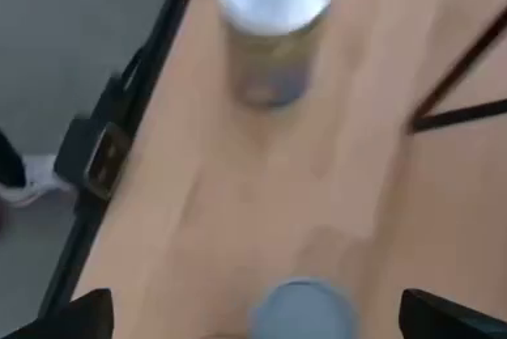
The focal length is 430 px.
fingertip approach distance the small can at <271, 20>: 0.169 m
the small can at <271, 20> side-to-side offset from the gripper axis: 0.016 m right
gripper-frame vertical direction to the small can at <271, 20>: up
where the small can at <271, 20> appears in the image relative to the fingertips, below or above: above
